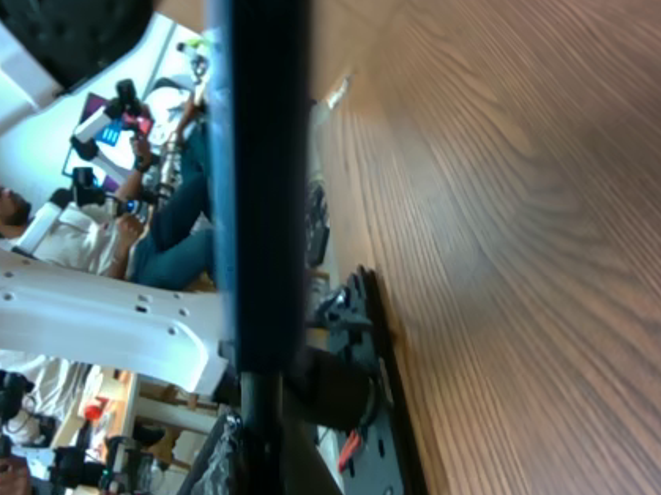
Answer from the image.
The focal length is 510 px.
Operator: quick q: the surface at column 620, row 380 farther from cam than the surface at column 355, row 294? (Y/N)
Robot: N
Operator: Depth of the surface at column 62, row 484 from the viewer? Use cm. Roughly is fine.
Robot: 120 centimeters.
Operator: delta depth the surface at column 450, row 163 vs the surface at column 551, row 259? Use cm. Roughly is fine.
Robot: The surface at column 450, row 163 is farther by 15 centimeters.
